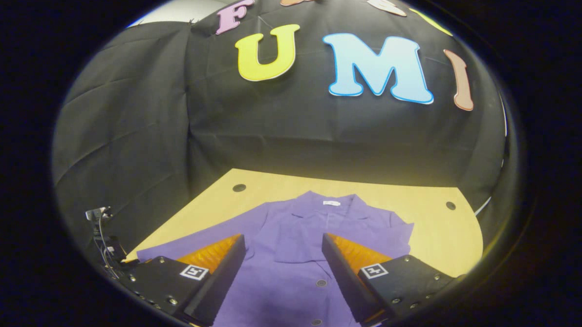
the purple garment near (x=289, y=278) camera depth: 0.225 metres.
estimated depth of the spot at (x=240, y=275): 0.239 metres.
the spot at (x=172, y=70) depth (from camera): 0.550 metres.
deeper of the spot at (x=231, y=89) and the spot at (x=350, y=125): The spot at (x=231, y=89).
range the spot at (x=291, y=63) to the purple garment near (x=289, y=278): 0.702 metres.
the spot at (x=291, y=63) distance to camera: 0.457 metres.
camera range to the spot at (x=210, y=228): 0.363 metres.
